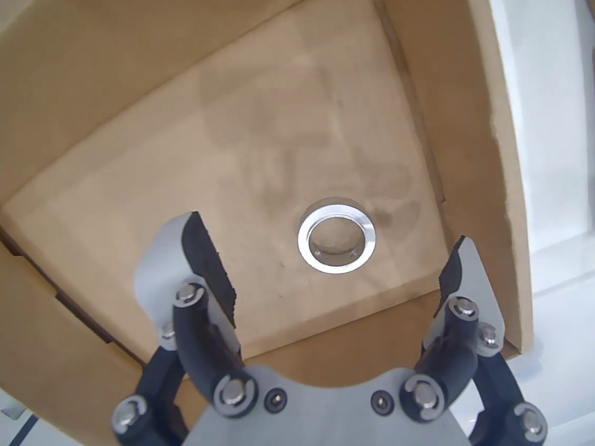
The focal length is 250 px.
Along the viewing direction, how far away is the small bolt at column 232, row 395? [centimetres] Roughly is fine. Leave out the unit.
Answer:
6
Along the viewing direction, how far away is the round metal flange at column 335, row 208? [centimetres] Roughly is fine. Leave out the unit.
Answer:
15
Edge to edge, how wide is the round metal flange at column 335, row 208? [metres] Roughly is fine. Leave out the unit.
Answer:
0.05
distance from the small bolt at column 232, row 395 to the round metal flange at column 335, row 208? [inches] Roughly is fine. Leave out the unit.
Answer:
4
